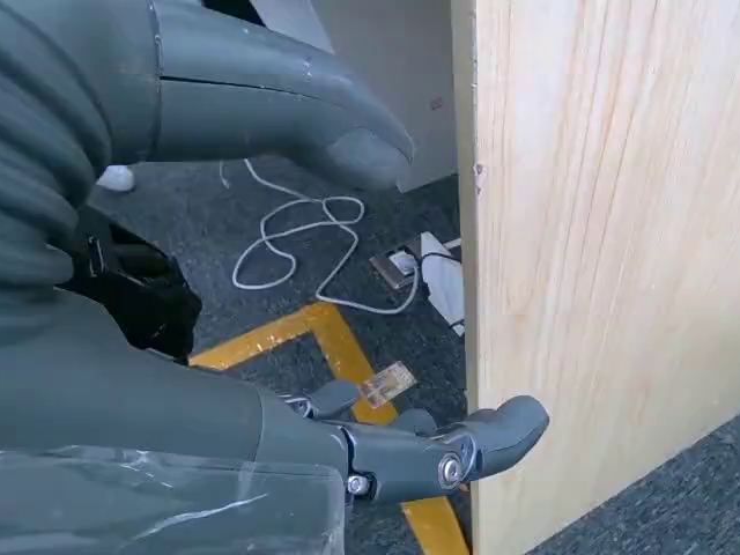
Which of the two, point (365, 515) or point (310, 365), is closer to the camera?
point (365, 515)

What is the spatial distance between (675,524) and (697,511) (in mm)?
42

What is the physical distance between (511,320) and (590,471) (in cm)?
39.3

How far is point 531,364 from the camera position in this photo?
14.64 inches

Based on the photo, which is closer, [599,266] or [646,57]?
[646,57]

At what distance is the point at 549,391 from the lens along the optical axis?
414 mm

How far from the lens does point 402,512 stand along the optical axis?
762 mm

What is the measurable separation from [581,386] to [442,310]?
555mm

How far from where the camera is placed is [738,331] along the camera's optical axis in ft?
1.764

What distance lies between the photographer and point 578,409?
463mm

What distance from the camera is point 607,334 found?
0.399 metres

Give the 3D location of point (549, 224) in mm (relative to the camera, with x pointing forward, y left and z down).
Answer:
(284, -105, -31)

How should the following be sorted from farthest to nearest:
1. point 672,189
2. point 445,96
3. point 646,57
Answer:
point 445,96 > point 672,189 > point 646,57

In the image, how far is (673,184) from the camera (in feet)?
1.027

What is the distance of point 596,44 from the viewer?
222mm

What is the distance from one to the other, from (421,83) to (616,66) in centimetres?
96.6

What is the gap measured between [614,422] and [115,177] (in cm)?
141.8

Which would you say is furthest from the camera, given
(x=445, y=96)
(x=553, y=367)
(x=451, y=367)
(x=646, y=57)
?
(x=445, y=96)

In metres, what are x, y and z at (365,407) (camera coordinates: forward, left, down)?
(0.895, 0.005, 0.232)

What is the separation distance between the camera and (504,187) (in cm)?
25.1

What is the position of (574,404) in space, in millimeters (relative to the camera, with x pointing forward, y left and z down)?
(452, -192, 119)

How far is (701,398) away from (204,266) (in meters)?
1.022

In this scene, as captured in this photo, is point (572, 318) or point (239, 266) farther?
point (239, 266)
